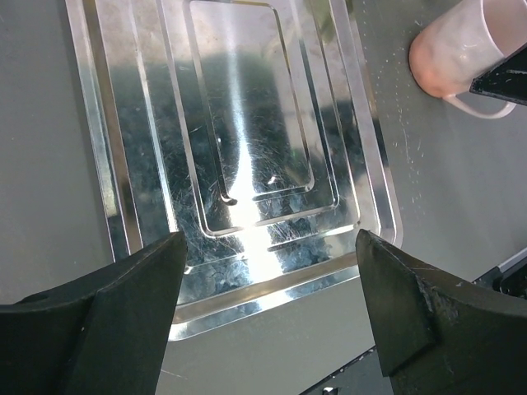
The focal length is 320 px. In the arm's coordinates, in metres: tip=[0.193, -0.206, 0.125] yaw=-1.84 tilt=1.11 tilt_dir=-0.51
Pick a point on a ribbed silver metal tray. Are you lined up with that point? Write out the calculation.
Ribbed silver metal tray: pixel (236, 139)
Where the gripper would land if lowered straight down: (209, 246)
Error right in the picture ≈ 0.019 m
Error up in the picture ≈ 0.089 m
Picture right, in the arm's axes = (cos(yaw), sin(yaw)) = (cos(-1.84), sin(-1.84)) = (-0.266, -0.964)
Picture up, in the arm's axes = (-sin(yaw), cos(yaw)) = (0.964, -0.266)
Move = error right × picture right + error up × picture up = 0.019 × (-0.266, -0.964) + 0.089 × (0.964, -0.266) = (0.081, -0.042) m
Target = tip + move = (0.193, -0.206) + (0.081, -0.042) = (0.274, -0.248) m
Length of the move = √(0.081² + (-0.042)²) = 0.091 m
Lined up (within 0.02 m)? 0.091 ≥ 0.02, so no
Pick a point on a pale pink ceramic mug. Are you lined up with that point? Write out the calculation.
Pale pink ceramic mug: pixel (480, 32)
Where the gripper would land if lowered straight down: (209, 246)
Error right in the picture ≈ 0.220 m
Error up in the picture ≈ 0.194 m
Picture right, in the arm's axes = (cos(yaw), sin(yaw)) = (cos(-1.84), sin(-1.84)) = (-0.266, -0.964)
Picture up, in the arm's axes = (-sin(yaw), cos(yaw)) = (0.964, -0.266)
Move = error right × picture right + error up × picture up = 0.220 × (-0.266, -0.964) + 0.194 × (0.964, -0.266) = (0.128, -0.264) m
Target = tip + move = (0.193, -0.206) + (0.128, -0.264) = (0.321, -0.470) m
Length of the move = √(0.128² + (-0.264)²) = 0.293 m
Lined up (within 0.02 m)? 0.293 ≥ 0.02, so no
